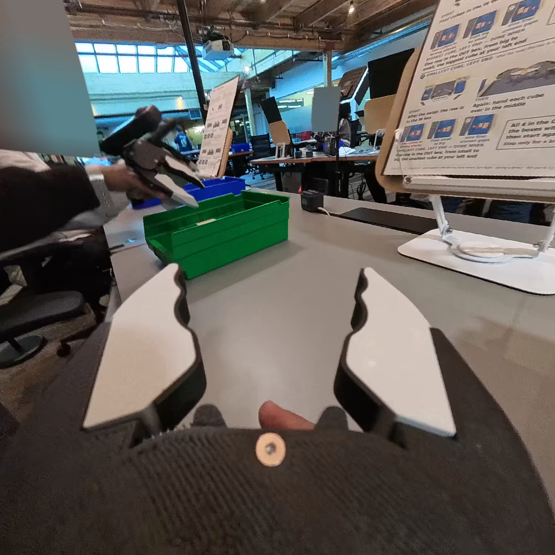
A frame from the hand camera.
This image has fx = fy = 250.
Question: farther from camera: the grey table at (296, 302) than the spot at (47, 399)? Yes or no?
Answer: yes

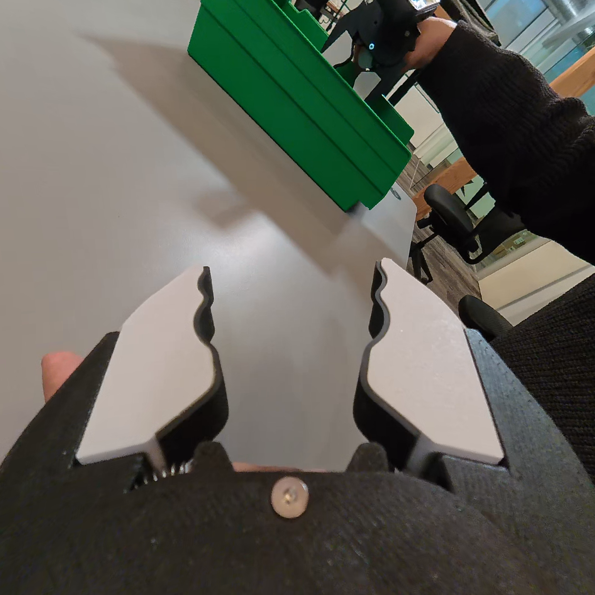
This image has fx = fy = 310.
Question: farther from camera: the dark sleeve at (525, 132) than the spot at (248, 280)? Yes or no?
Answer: yes

